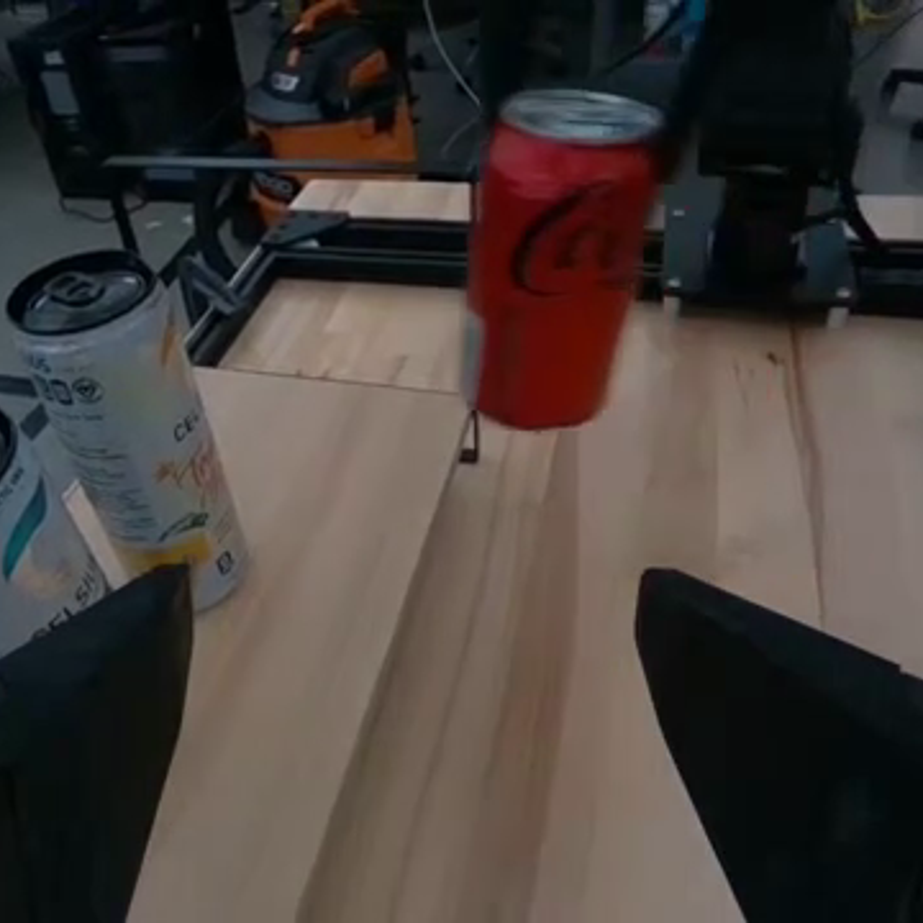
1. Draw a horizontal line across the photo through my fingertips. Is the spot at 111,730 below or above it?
below
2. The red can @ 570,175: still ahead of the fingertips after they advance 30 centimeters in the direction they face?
no
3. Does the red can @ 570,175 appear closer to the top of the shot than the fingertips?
yes
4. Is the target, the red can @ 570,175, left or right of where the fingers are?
right
